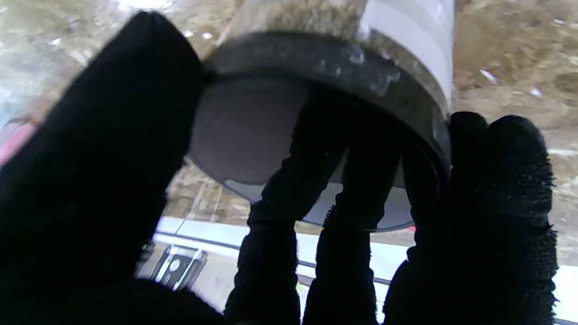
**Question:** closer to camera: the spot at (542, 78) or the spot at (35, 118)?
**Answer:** spot at (542, 78)

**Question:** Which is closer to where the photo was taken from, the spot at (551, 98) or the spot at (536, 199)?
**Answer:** spot at (536, 199)

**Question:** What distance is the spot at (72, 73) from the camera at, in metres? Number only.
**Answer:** 0.270

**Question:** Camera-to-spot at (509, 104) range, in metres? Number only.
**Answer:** 0.171

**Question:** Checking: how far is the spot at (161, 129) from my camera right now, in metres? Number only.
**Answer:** 0.072

